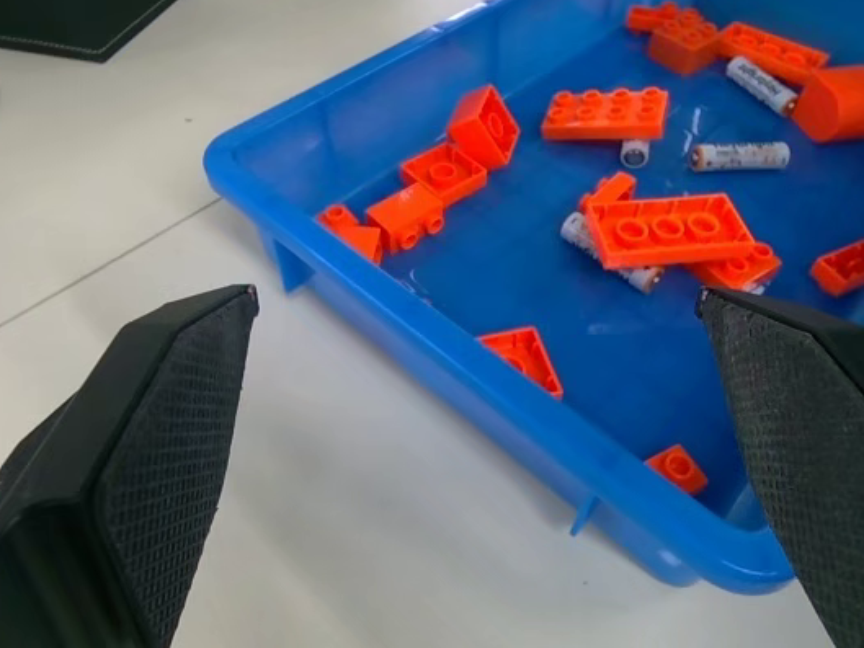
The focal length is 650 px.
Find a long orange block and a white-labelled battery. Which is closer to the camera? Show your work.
Long orange block: pixel (624, 113), depth: about 31.3 cm
White-labelled battery: pixel (642, 279), depth: about 25.6 cm
Depths: 25.6 < 31.3
Closer: white-labelled battery
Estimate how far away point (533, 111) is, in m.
0.347
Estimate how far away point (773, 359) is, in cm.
8.2
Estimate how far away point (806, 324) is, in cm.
7.8
